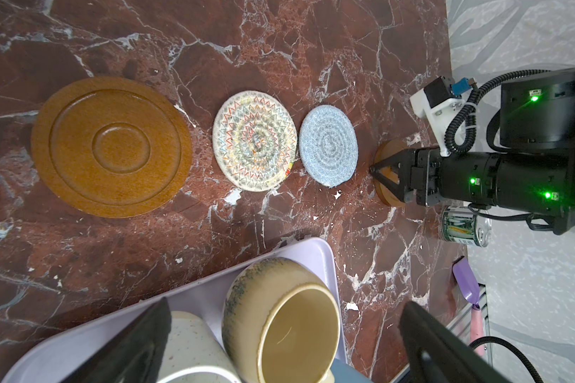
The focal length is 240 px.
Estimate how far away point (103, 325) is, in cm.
19.3
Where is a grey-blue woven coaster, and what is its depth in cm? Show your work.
Position in the image: (328, 146)
Endpoints: (315, 107), (340, 183)
Size in pixels = sqrt((340 - 315)^2 + (183 - 107)^2) = 80 px
Actual size ≈ 10.5 cm
Depth = focal length * actual size / size in pixels = 240 * 10.5 / 80 = 31.5 cm
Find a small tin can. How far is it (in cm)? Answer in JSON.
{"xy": [465, 229], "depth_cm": 46.9}
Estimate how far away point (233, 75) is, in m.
0.264
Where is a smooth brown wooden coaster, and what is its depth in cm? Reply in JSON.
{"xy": [111, 144], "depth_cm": 19.7}
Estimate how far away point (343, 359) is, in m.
0.328
